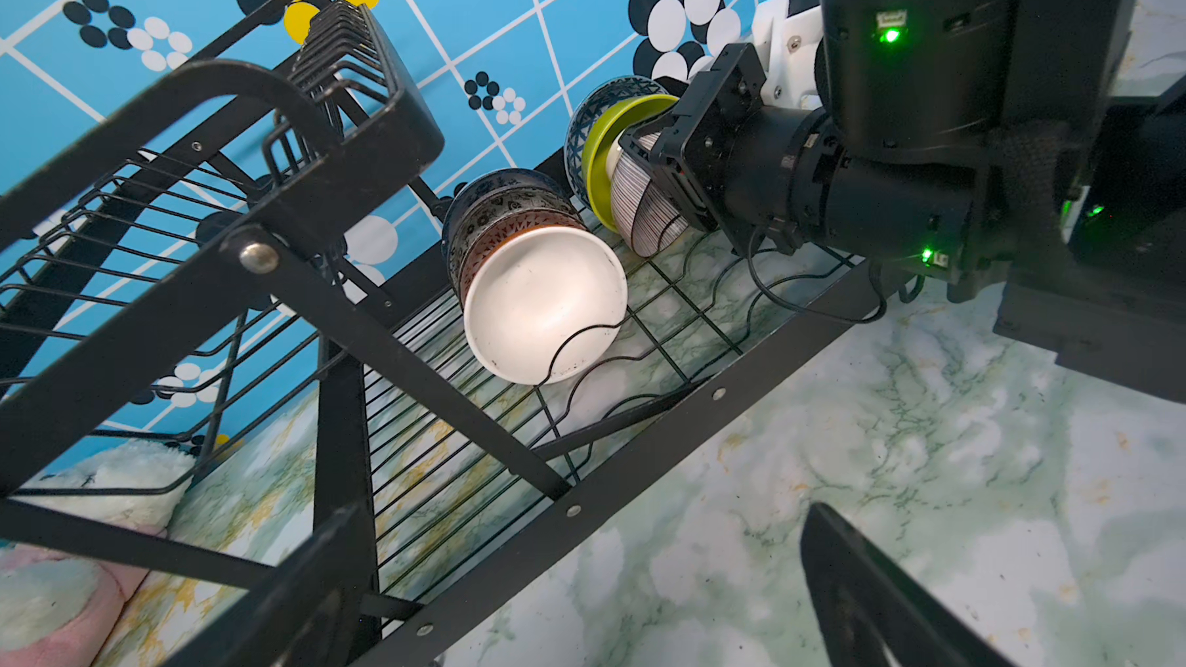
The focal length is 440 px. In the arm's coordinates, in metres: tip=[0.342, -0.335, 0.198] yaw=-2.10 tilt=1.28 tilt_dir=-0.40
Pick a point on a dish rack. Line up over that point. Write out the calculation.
Dish rack: pixel (641, 446)
Where the gripper would land: (731, 652)
Gap right in the image ≈ -0.016 m
Gap up in the image ≈ 0.073 m
Image right, in the arm's axes = (cos(yaw), sin(yaw)) = (cos(-2.10), sin(-2.10)) = (-0.505, -0.863)
Image up, in the arm's axes = (-sin(yaw), cos(yaw)) = (0.863, -0.505)
Move = gap right × image right + gap up × image up = -0.016 × (-0.505, -0.863) + 0.073 × (0.863, -0.505) = (0.071, -0.023) m
New position = tip + move = (0.342, -0.335) + (0.071, -0.023) = (0.413, -0.358) m
Distance to move = √(0.071² + (-0.023)²) = 0.075 m
Lined up already (within 0.02 m)? 0.075 ≥ 0.02, so no
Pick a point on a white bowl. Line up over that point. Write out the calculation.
White bowl: pixel (540, 308)
Where the gripper would land: (731, 652)
Gap right in the image ≈ -0.091 m
Gap up in the image ≈ 0.204 m
Image right, in the arm's axes = (cos(yaw), sin(yaw)) = (cos(-2.10), sin(-2.10)) = (-0.505, -0.863)
Image up, in the arm's axes = (-sin(yaw), cos(yaw)) = (0.863, -0.505)
Move = gap right × image right + gap up × image up = -0.091 × (-0.505, -0.863) + 0.204 × (0.863, -0.505) = (0.222, -0.024) m
New position = tip + move = (0.342, -0.335) + (0.222, -0.024) = (0.564, -0.359) m
Distance to move = √(0.222² + (-0.024)²) = 0.223 m
Lined up already (within 0.02 m)? 0.223 ≥ 0.02, so no
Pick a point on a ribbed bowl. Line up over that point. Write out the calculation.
Ribbed bowl: pixel (641, 213)
Where the gripper would land: (731, 652)
Gap right in the image ≈ 0.007 m, ignoring height (the point only appears left of the landing spot because of the viewpoint)
Gap up in the image ≈ 0.223 m
Image right, in the arm's axes = (cos(yaw), sin(yaw)) = (cos(-2.10), sin(-2.10)) = (-0.505, -0.863)
Image up, in the arm's axes = (-sin(yaw), cos(yaw)) = (0.863, -0.505)
Move = gap right × image right + gap up × image up = 0.007 × (-0.505, -0.863) + 0.223 × (0.863, -0.505) = (0.189, -0.119) m
New position = tip + move = (0.342, -0.335) + (0.189, -0.119) = (0.531, -0.454) m
Distance to move = √(0.189² + (-0.119)²) = 0.223 m
Lined up already (within 0.02 m)? 0.223 ≥ 0.02, so no
